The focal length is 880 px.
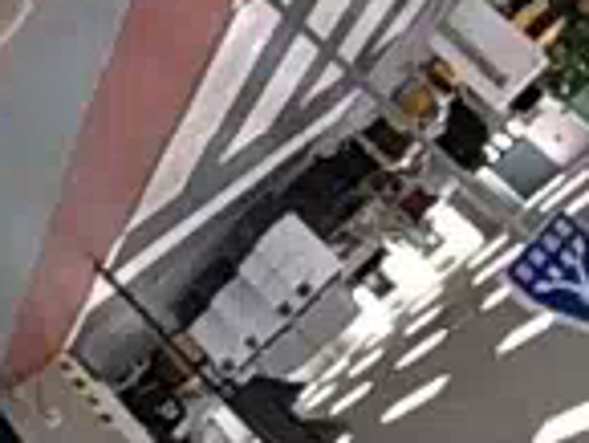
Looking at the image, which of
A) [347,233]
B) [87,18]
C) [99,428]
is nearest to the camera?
[87,18]

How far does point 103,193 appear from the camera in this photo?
15.538 feet

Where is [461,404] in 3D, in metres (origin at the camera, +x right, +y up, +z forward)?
(1.393, -1.590, 8.298)

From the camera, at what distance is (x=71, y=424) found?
22.556 feet

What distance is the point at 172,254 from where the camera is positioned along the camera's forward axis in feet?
24.795

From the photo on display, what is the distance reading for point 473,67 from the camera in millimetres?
7922

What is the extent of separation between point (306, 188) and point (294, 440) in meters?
4.400

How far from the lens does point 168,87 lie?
4.223m

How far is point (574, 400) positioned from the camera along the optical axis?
244.71 inches

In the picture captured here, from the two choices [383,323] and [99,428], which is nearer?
[99,428]

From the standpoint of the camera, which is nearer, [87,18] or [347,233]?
[87,18]

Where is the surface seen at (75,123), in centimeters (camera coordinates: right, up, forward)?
(-93.6, 41.5, 365.4)

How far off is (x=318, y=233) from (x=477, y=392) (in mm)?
2320

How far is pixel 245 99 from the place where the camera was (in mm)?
5423

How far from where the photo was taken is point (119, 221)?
5446mm

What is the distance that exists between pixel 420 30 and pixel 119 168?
4148 mm

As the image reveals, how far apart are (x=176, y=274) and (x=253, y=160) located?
1.842 m

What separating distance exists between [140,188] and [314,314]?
17.822ft

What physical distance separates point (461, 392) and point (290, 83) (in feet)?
12.873

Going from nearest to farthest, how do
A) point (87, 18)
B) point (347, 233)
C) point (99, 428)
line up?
point (87, 18)
point (99, 428)
point (347, 233)

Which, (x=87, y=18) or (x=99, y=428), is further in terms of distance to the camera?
(x=99, y=428)

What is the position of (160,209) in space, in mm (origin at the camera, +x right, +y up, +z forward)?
(-921, 83, 5956)

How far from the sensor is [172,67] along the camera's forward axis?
4089 millimetres
